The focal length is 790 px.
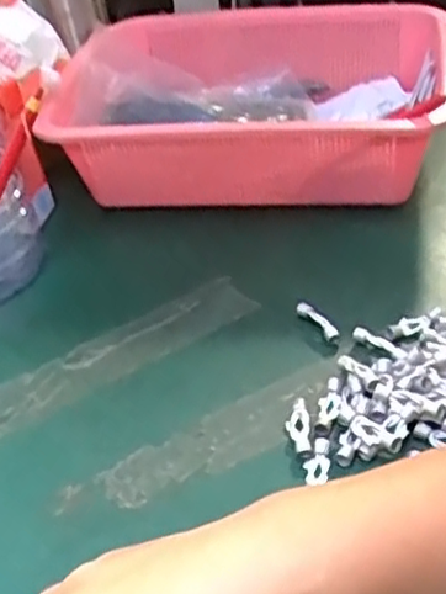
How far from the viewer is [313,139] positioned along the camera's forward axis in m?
0.520

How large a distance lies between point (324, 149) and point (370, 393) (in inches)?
7.19

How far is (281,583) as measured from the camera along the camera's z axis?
0.249 meters

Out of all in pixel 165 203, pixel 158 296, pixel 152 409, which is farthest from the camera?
pixel 165 203

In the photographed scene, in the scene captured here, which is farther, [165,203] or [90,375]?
[165,203]

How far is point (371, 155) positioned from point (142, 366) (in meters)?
0.208

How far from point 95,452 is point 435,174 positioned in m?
0.337

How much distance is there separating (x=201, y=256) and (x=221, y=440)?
0.541ft

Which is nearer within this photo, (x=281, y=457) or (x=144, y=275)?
(x=281, y=457)

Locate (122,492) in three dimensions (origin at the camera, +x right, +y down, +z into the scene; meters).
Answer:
(-0.052, 0.101, 0.403)

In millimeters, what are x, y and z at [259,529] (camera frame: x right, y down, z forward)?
(12, 79, 261)

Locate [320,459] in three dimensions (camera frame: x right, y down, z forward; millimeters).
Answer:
(51, 84, 399)

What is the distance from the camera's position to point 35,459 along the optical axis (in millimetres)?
428

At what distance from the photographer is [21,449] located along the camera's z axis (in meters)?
0.436

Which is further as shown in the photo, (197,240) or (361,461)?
(197,240)

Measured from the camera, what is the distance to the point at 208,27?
2.180 feet

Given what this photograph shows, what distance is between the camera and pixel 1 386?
1.558 ft

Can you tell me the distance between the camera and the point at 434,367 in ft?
1.397

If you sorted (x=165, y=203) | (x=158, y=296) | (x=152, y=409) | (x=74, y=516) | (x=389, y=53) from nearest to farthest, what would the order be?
(x=74, y=516), (x=152, y=409), (x=158, y=296), (x=165, y=203), (x=389, y=53)

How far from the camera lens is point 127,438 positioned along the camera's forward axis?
43.2 centimetres

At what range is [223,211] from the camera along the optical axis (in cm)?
58.4

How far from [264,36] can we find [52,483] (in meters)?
0.414

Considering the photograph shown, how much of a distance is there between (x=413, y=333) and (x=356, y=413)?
86mm
